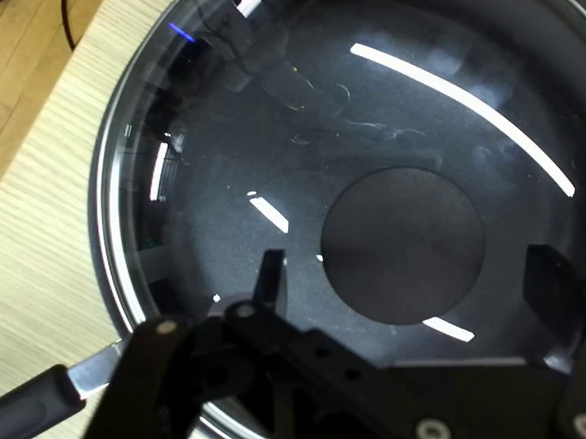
point (473, 383) distance to camera: 3.5 inches.
point (47, 172) depth from viewpoint: 10.7 inches.
point (574, 279) or point (29, 390) in front: Point (574, 279).
point (52, 272) range from camera: 11.0 inches.
real distance point (52, 272) to point (473, 383): 10.4 inches.
distance between point (410, 344) and point (29, 390): 7.3 inches.
point (410, 344) depth value: 9.6 inches.
depth reading for point (38, 181): 10.8 inches.
